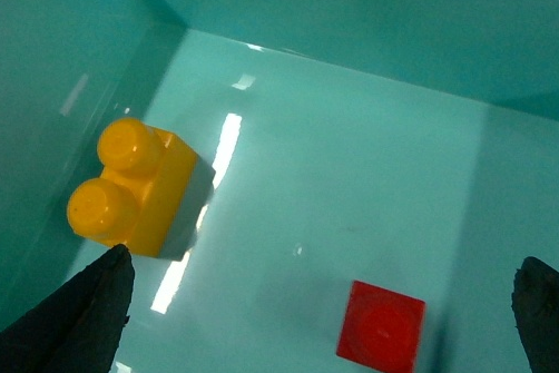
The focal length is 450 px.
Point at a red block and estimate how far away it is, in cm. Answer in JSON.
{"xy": [381, 331], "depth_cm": 17.6}
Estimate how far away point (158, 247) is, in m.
0.23
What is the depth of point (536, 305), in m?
0.09
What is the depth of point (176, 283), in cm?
22.4
